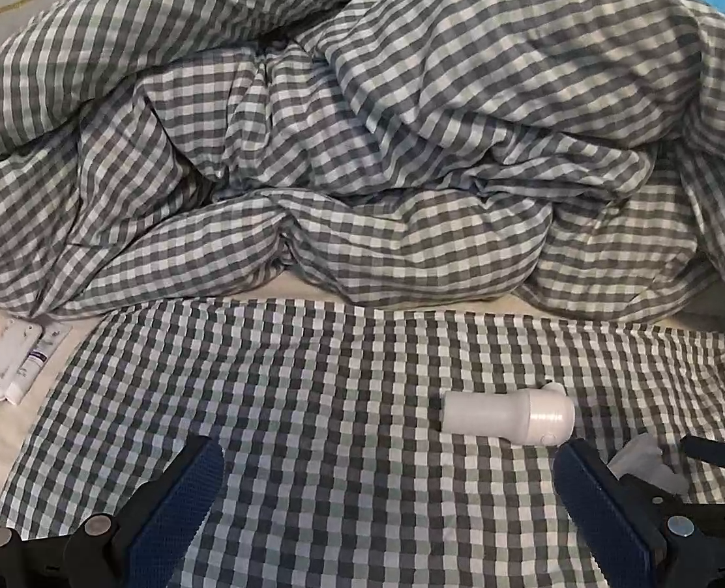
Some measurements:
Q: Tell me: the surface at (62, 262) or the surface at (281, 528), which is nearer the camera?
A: The surface at (281, 528).
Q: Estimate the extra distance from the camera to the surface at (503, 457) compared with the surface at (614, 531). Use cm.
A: 20.3 cm.
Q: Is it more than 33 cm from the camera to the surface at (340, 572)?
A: No.
